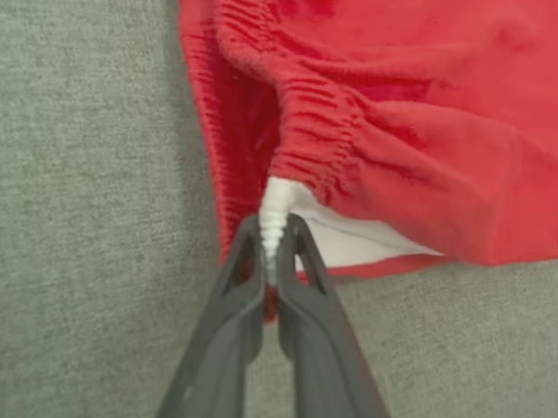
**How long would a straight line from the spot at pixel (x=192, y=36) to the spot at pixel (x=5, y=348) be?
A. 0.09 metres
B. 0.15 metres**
A

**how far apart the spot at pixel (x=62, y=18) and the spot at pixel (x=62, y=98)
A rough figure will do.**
0.02 metres.

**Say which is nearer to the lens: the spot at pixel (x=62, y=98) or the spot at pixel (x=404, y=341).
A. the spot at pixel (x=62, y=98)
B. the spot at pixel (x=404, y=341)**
A

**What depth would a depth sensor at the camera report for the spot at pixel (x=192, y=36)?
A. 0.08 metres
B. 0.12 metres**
B

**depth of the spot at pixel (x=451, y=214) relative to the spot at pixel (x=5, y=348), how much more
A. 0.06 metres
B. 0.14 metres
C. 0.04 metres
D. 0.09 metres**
C

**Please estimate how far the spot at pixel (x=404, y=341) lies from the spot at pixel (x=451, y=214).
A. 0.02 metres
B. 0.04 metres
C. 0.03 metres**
B

